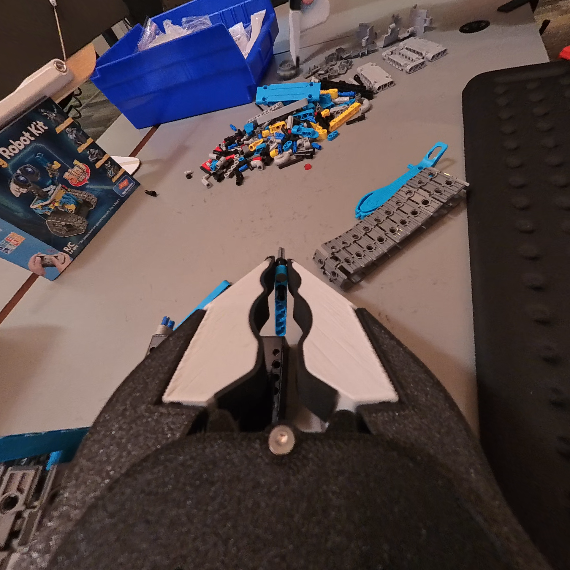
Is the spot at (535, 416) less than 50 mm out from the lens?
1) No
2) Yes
1) No
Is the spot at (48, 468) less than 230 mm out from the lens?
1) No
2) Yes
2) Yes
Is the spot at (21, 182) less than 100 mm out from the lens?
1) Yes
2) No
2) No
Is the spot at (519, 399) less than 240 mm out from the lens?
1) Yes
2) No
1) Yes
